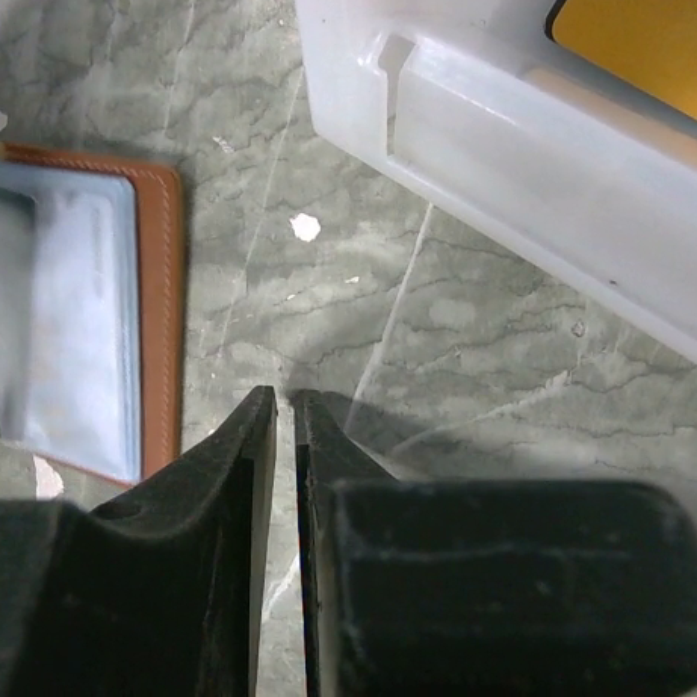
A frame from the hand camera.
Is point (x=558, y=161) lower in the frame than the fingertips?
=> No.
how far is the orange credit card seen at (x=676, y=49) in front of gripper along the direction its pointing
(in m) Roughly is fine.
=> 0.01 metres.
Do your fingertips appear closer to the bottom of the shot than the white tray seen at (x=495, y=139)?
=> Yes.
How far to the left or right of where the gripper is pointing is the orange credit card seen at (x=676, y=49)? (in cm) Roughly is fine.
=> 6 centimetres right.
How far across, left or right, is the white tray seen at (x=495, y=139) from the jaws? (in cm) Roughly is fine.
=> 3 centimetres right.
